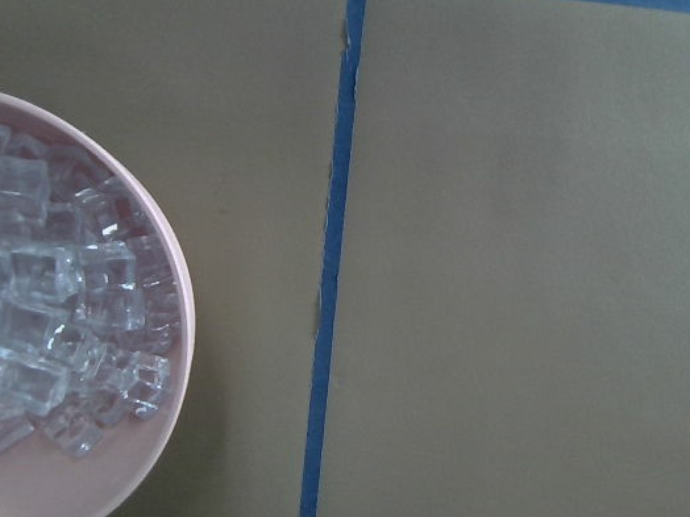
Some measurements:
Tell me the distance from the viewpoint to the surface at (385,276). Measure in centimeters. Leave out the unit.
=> 35
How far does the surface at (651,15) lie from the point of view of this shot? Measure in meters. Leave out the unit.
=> 0.33
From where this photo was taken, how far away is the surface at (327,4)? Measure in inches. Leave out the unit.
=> 13
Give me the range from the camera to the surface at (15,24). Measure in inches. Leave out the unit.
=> 13
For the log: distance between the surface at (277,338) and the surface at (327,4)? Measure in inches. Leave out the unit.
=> 7
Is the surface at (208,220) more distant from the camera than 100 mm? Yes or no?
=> Yes
